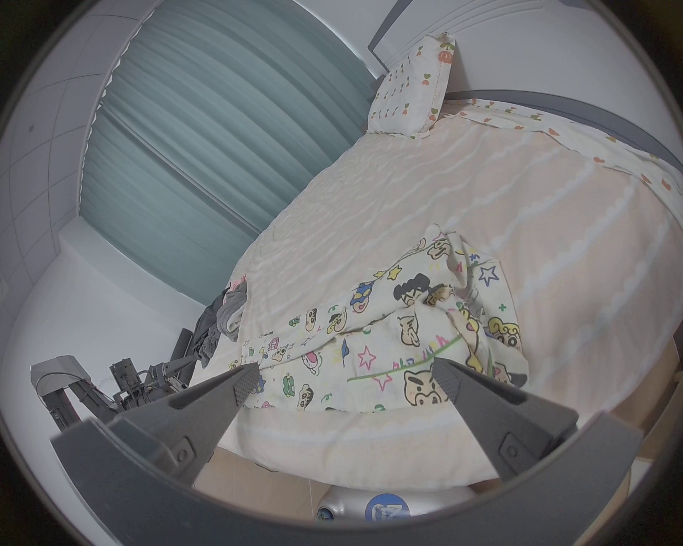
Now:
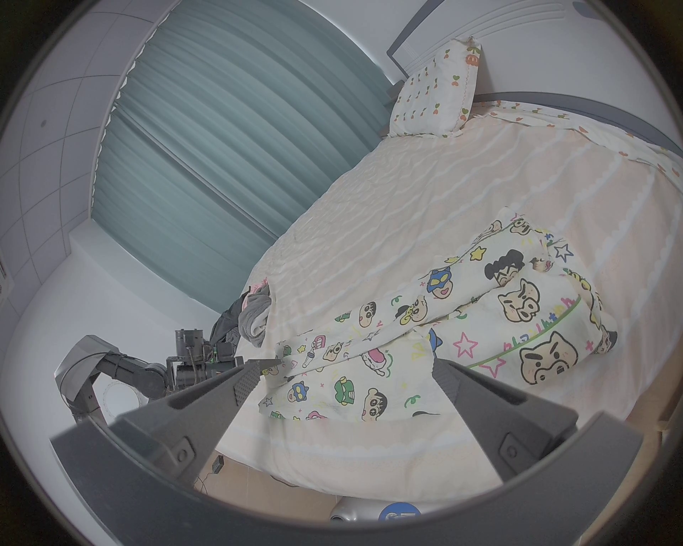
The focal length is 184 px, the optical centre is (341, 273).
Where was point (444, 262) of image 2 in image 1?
[372, 276]
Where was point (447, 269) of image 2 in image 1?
[371, 283]
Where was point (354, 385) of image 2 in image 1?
[294, 381]
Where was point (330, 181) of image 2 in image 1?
[311, 177]
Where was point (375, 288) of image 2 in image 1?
[321, 294]
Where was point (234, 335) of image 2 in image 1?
[215, 329]
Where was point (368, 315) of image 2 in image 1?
[312, 320]
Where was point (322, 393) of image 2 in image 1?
[273, 386]
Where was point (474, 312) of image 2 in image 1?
[377, 329]
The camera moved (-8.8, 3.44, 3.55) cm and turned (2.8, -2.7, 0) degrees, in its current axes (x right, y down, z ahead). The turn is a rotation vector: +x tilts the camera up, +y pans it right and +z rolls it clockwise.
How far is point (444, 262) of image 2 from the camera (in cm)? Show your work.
Same point in image 1: (372, 276)
Lens distortion: too large to triangulate
Depth by eye ≈ 25.2 cm
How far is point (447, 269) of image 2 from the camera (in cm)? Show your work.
Same point in image 1: (371, 283)
Lens distortion: too large to triangulate
Depth by eye ≈ 22.9 cm
